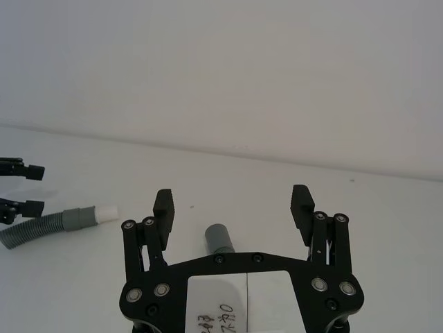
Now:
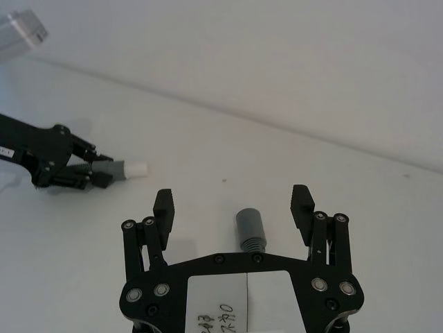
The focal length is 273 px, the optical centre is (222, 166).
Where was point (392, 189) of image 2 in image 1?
[339, 191]
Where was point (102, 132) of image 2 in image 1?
[68, 186]
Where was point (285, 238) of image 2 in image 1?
[253, 249]
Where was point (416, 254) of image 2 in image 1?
[367, 241]
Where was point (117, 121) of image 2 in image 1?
[82, 174]
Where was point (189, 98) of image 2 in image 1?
[149, 144]
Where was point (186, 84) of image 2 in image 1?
[145, 132]
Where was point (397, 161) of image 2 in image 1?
[340, 168]
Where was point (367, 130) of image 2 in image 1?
[308, 146]
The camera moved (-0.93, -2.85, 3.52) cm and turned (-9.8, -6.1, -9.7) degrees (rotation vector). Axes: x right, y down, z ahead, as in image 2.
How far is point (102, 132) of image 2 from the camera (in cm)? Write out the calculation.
Match in image 1: (68, 186)
Lens distortion: small
With the camera's turn undone = (68, 186) rotated by (9.8, 6.1, 9.7) degrees = (106, 117)
Shift in y = 117 − 132 = -15 px
Pixels from centre = 117 − 166 = -49 px
Depth = (focal length × move down − pixels from centre × move ahead) / shift = (273 × (-2.85) − (-49) × 3.52) / (-15) = (-778.05 − (-172.48)) / (-15) = -605.57 / (-15) = 40.4 cm
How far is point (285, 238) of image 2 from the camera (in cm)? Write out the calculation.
Match in image 1: (253, 249)
Lens distortion: small
With the camera's turn undone = (253, 249) rotated by (9.8, 6.1, 9.7) degrees = (271, 207)
Shift in y = 207 − 238 = -31 px
Pixels from centre = 207 − 166 = 41 px
Depth = (focal length × move down − pixels from centre × move ahead) / shift = (273 × (-2.85) − 41 × 3.52) / (-31) = (-778.05 − 144.32) / (-31) = -922.37 / (-31) = 29.8 cm
